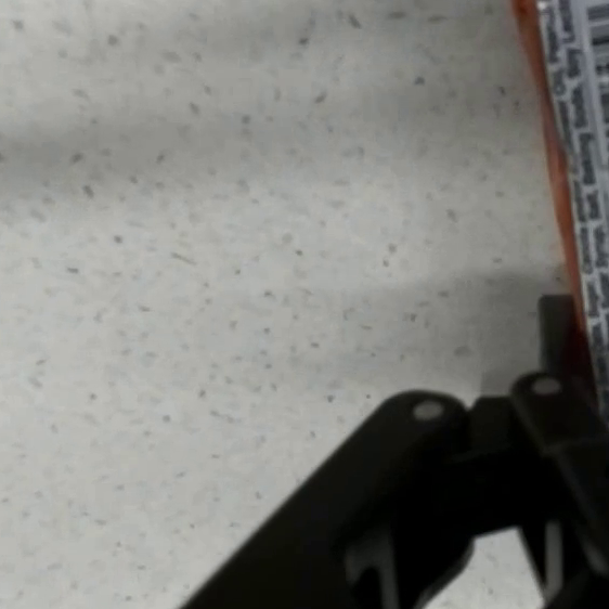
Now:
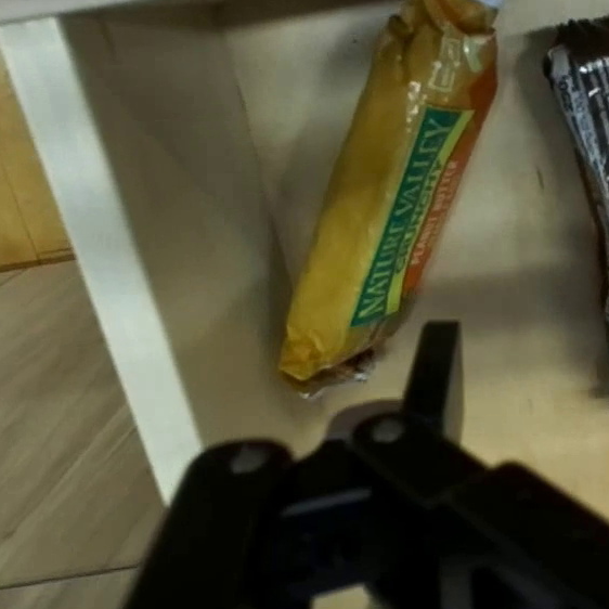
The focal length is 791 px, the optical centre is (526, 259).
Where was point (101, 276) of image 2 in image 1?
out of view
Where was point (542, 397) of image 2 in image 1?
out of view
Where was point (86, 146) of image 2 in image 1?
out of view
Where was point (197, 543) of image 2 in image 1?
on the gripper
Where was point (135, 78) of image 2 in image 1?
out of view
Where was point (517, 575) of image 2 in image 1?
on the gripper
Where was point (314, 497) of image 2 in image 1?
on the gripper
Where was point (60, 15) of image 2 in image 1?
out of view
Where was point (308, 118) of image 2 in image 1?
out of view
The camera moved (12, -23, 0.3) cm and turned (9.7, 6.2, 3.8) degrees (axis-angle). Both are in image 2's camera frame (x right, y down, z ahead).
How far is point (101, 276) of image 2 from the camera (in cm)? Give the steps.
Same point in image 1: out of view, so can't triangulate
Estimated depth ≈ 16.4 cm
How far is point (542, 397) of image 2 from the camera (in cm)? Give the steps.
Same point in image 1: out of view, so can't triangulate
Estimated depth ≈ 28.0 cm
